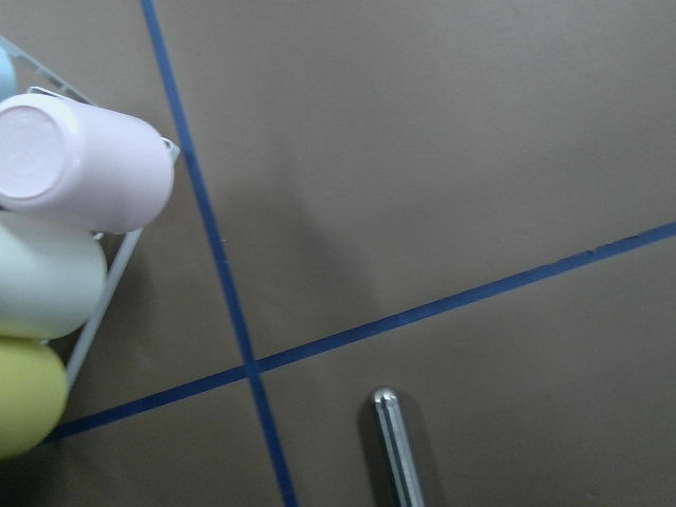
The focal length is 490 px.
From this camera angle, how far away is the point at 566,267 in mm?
364

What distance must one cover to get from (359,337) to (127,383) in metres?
0.18

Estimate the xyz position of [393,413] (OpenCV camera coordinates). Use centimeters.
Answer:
(3.8, 11.0, 34.4)

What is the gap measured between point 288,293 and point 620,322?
0.24 m

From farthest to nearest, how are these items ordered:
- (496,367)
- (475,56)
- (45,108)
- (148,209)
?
(475,56)
(496,367)
(148,209)
(45,108)

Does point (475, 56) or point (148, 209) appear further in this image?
point (475, 56)

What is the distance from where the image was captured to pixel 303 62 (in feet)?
1.28

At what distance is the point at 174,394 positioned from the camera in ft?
1.22

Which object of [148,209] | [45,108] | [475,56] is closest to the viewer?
[45,108]

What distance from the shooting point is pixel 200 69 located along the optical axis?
39.6 cm

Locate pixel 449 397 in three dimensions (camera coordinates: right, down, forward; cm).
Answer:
(8.1, 10.3, 35.8)

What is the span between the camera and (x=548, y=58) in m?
0.38

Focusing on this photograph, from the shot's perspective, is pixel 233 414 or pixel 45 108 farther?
pixel 233 414

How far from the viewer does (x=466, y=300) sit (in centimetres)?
36.6

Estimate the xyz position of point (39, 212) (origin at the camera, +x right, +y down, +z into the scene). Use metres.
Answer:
(-0.154, -0.022, 0.252)

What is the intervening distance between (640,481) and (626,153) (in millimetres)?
238

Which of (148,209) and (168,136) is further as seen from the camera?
(168,136)

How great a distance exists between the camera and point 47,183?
245 millimetres

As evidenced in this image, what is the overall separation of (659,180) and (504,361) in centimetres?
18.0

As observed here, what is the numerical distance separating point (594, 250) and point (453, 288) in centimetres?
10.8

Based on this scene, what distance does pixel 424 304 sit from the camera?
36.7cm

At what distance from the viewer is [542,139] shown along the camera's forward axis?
0.37 meters

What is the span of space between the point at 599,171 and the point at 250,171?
0.872 ft
